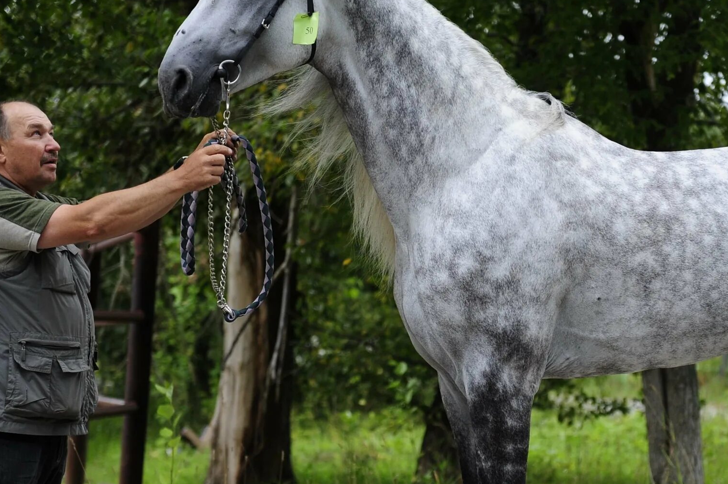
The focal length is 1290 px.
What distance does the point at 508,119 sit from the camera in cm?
410

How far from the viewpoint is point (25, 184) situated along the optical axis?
4073mm

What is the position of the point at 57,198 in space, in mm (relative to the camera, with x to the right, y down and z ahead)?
(-1002, -138, 4349)

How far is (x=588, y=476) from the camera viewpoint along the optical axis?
31.2 feet

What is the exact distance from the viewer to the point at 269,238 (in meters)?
4.21

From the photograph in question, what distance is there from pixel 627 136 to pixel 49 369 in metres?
4.15

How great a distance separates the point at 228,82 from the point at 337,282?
6.53m

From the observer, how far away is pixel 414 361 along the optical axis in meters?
9.69

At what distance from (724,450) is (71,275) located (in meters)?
7.15

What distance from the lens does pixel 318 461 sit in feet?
40.0

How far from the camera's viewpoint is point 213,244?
13.5 feet

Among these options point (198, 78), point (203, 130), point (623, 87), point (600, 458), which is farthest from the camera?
point (600, 458)

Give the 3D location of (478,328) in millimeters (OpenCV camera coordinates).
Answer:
(345, 261, 3845)

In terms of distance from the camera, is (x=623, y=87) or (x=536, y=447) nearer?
(x=623, y=87)

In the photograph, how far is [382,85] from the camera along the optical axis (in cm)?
408

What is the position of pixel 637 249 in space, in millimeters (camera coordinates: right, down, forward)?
(851, 22, 3957)

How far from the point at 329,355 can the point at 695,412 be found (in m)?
3.35

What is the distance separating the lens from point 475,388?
385cm

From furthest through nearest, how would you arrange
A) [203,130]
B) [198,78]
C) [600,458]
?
1. [600,458]
2. [203,130]
3. [198,78]

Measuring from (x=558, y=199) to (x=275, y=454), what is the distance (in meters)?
6.58

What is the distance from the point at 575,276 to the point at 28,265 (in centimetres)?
163

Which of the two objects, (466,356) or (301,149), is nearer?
(466,356)

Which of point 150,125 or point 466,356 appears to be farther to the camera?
point 150,125
